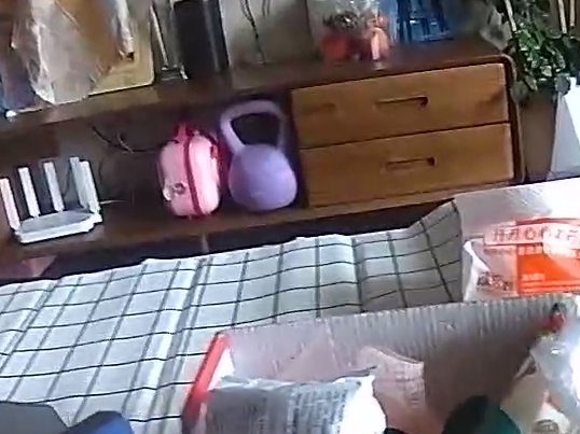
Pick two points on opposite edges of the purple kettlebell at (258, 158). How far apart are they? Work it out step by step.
Real size: about 27.1 cm
Edges: (248, 102), (267, 210)
Size in the image = sqrt((267 - 248)^2 + (210 - 102)^2) = 110 px
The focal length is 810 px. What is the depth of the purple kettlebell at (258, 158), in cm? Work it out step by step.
Depth = focal length * real size / size in the image = 810 * 27.1 / 110 = 199.6 cm
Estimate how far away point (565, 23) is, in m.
1.957
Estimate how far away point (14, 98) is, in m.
2.077
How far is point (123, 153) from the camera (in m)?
2.175
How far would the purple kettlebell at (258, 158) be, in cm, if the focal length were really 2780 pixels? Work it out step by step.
Depth = focal length * real size / size in the image = 2780 * 27.1 / 110 = 684.9 cm
